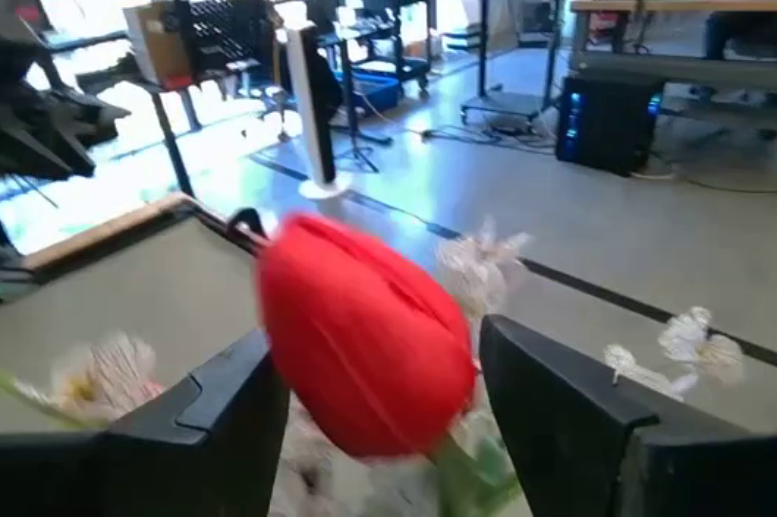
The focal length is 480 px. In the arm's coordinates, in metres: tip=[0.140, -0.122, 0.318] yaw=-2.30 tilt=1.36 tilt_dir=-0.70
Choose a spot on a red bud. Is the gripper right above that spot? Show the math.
Red bud: pixel (365, 355)
Spot straight below the gripper: (397, 333)
Error right in the picture ≈ -0.007 m
Error up in the picture ≈ -0.018 m
Picture right, in the arm's axes = (cos(yaw), sin(yaw)) = (cos(-2.30), sin(-2.30)) = (-0.666, -0.746)
Picture up, in the arm's axes = (-sin(yaw), cos(yaw)) = (0.746, -0.666)
Move = error right · picture right + error up · picture up = -0.007 · (-0.666, -0.746) + (-0.018) · (0.746, -0.666) = (-0.009, 0.017) m
Goal = tip + move = (0.140, -0.122) + (-0.009, 0.017) = (0.131, -0.105) m
Length of the move = √((-0.009)² + 0.017²) = 0.019 m
Lined up (within 0.02 m)? 0.019 < 0.02, so yes
